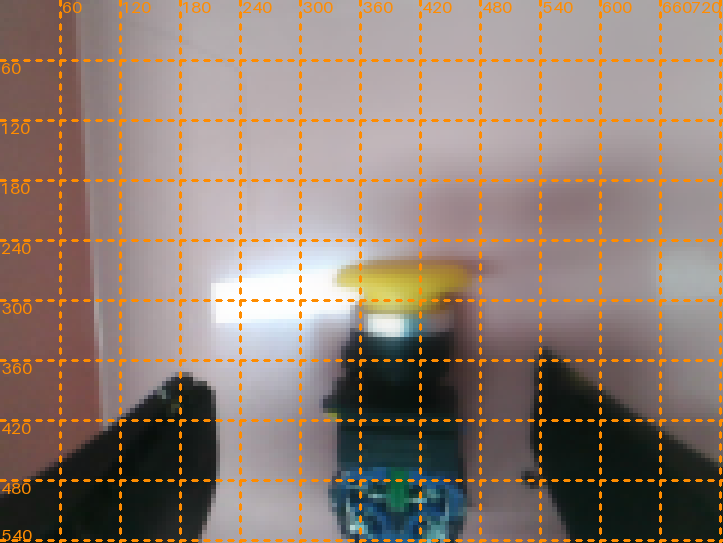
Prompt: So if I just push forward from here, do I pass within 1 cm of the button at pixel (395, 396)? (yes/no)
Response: No.

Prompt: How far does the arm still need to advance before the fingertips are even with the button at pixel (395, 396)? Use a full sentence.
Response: The forward distance from the fingertips along the tool axis to the button at pixel (395, 396) is 3.3 cm.

